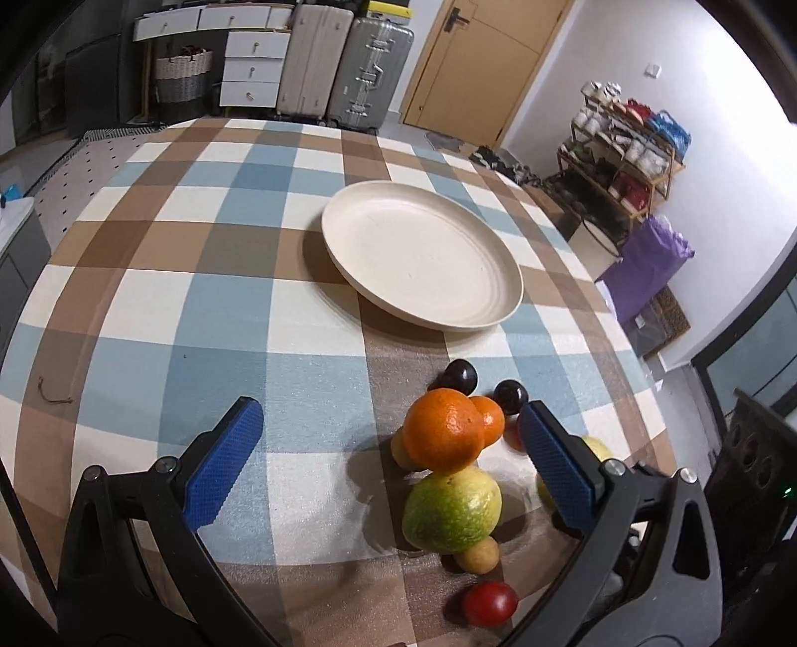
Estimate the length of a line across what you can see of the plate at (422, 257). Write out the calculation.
True span ≈ 19.2 cm
Opposite edges: (324, 208), (518, 305)
Span in pixels = √((518 − 324)² + (305 − 208)²) = 217 px
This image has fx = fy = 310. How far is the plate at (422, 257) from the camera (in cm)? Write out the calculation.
Distance from the camera = focal length × true span ÷ span in pixels = 310 × 19.2 ÷ 217 = 27.4 cm
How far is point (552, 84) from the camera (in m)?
1.663
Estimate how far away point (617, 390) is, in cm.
27.2
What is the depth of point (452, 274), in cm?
28.6
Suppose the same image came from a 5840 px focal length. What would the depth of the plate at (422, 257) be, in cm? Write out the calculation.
Distance from the camera = focal length × true span ÷ span in pixels = 5840 × 19.2 ÷ 217 = 516.7 cm
